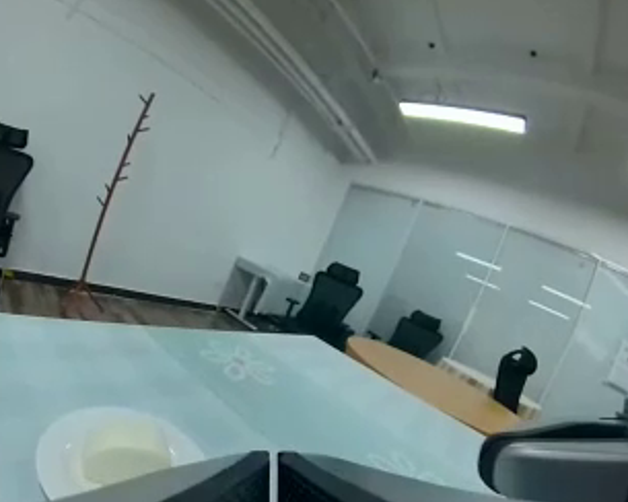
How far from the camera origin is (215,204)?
2947 mm

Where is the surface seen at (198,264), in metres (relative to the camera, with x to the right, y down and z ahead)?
(-1.145, 0.115, 2.966)

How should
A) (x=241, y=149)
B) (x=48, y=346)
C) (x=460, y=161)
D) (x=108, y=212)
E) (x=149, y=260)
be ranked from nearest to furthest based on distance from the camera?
(x=48, y=346) → (x=108, y=212) → (x=149, y=260) → (x=241, y=149) → (x=460, y=161)

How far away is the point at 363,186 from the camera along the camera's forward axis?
419.4cm

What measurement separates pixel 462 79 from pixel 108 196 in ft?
11.23

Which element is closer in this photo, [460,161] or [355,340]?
[355,340]

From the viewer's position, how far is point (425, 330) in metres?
2.92

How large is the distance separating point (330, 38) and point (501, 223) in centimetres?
252.8

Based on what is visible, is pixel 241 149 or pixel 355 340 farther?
pixel 241 149

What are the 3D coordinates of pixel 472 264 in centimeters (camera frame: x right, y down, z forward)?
(169.5, 10.7, 322.1)

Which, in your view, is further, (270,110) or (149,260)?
(270,110)

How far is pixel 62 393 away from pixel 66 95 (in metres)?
2.42

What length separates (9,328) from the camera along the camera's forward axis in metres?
0.24

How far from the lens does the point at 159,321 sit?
236.1 centimetres

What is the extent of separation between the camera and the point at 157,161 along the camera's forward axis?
237.6cm

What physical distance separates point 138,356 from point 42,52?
2431mm

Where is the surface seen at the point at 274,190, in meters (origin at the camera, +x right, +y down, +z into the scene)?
(-0.432, -0.694, 3.519)

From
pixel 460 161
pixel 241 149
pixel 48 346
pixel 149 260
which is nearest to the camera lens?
pixel 48 346

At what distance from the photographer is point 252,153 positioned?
3135 millimetres

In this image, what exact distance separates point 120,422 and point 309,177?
3870mm

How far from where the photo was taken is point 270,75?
304.7 centimetres

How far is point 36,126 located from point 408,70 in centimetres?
345.2

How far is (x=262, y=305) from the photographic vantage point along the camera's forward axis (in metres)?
3.19
